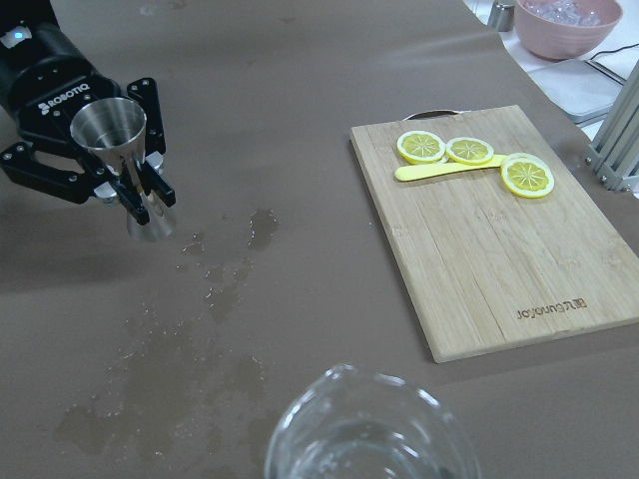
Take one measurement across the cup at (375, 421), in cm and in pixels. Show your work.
True span ≈ 14.7 cm
Edges: (280, 421), (456, 421)
Apparent span = 456 - 280 = 176 px
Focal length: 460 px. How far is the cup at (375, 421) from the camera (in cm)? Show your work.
Depth = focal length · true span / apparent span = 460 · 14.7 / 176 = 38.4 cm
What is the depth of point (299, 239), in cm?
51.1
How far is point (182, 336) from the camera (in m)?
0.44
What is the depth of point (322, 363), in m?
0.42
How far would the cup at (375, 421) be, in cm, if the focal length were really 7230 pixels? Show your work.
Depth = focal length · true span / apparent span = 7230 · 14.7 / 176 = 603.9 cm
